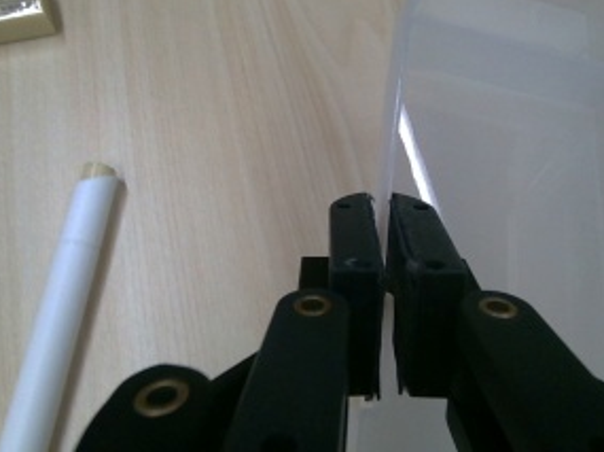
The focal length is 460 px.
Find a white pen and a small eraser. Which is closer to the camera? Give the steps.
White pen: pixel (64, 315), depth ≈ 14.1 cm
Small eraser: pixel (1, 9), depth ≈ 17.1 cm
Comparison: 14.1 < 17.1
Answer: white pen
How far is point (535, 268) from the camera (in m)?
0.183
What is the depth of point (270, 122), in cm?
18.5
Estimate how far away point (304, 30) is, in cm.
20.3
